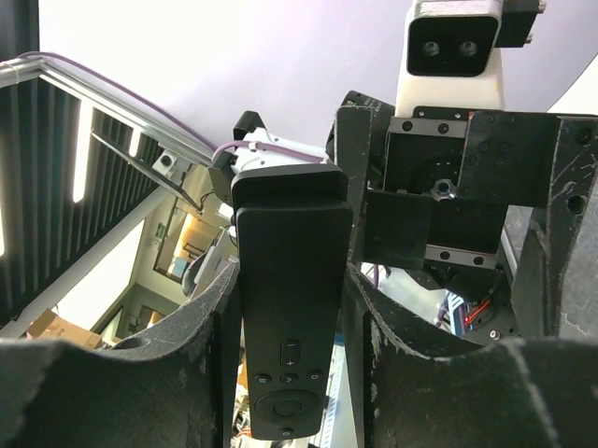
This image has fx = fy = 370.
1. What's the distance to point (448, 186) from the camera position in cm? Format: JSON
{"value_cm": 22.1}
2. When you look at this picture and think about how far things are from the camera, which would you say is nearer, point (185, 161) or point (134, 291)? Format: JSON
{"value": "point (185, 161)"}
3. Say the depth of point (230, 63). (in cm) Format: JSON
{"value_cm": 70.8}
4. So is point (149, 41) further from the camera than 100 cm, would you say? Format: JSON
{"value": false}
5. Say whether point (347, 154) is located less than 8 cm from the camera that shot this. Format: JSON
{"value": false}
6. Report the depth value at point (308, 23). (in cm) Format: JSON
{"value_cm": 63.3}
